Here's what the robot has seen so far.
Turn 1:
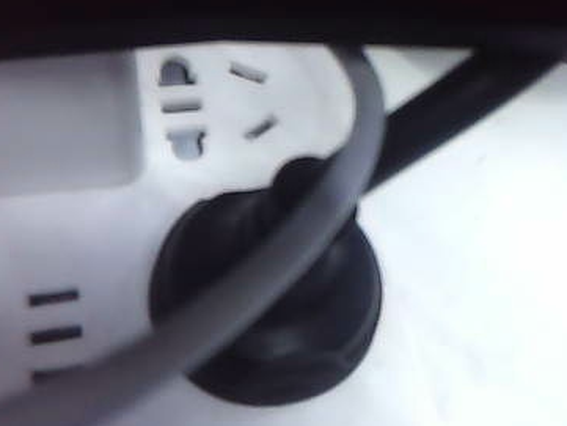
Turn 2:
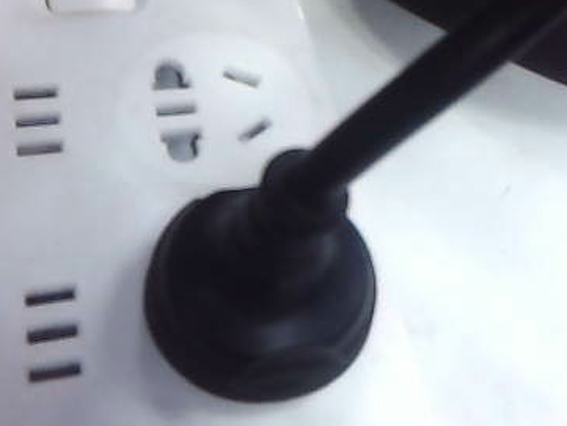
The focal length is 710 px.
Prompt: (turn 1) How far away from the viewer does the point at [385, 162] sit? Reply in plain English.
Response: Its depth is about 82 mm.

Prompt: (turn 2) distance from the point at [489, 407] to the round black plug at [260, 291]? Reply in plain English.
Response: Looks like 68 mm.

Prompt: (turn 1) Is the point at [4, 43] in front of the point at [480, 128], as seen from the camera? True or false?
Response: True.

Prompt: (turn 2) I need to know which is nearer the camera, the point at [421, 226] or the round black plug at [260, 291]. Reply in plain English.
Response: The round black plug at [260, 291] is closer.

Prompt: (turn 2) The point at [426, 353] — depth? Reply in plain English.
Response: The depth is 145 mm.

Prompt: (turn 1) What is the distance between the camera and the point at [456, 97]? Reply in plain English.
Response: Its depth is about 73 mm.

